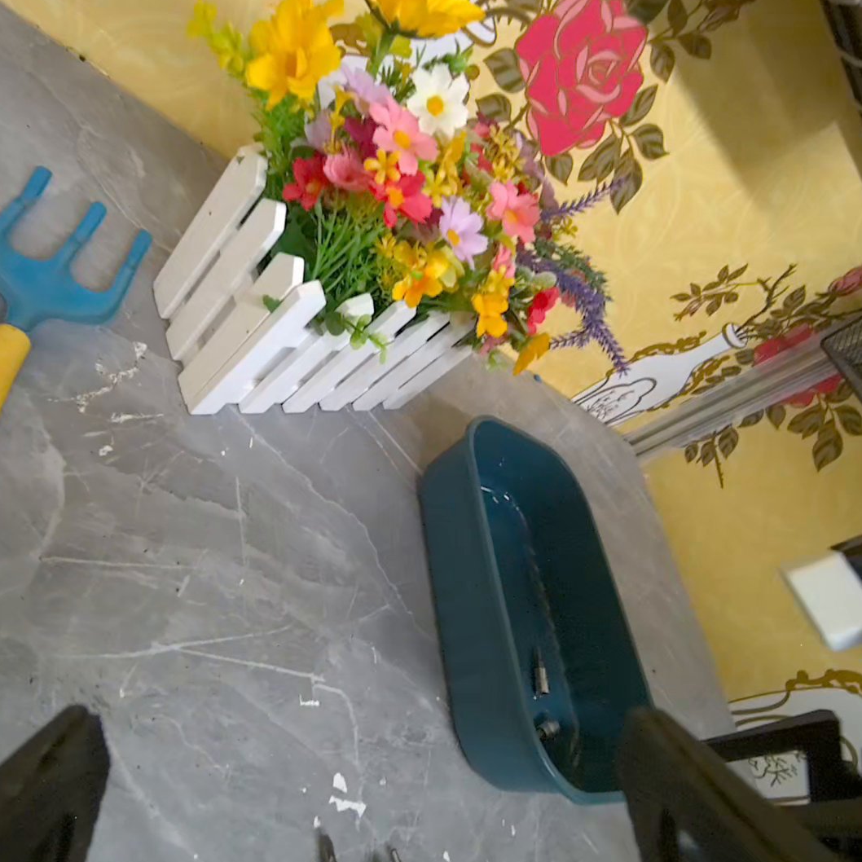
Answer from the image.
Input: lateral offset of the dark teal storage box @ column 516, row 557 from the gripper fingers?
Output: In the left-right direction, the dark teal storage box @ column 516, row 557 is displaced from the claw by 14 cm right.
Input: Ignoring left-right and up-down, how far ahead of the fingers along the approach axis is the dark teal storage box @ column 516, row 557?
Output: Moving straight along its axis, the tool tip reaches the level of the dark teal storage box @ column 516, row 557 after 32 cm.
